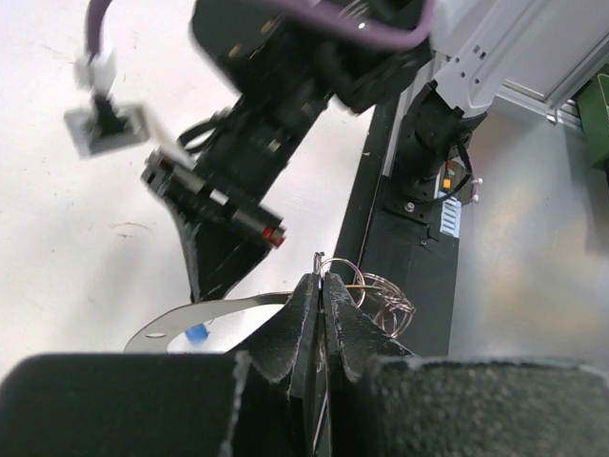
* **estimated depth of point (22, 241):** 0.438 m
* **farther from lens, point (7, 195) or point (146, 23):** point (146, 23)
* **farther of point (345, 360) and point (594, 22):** point (594, 22)
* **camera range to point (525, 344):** 0.505 m
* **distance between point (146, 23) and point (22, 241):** 0.382 m
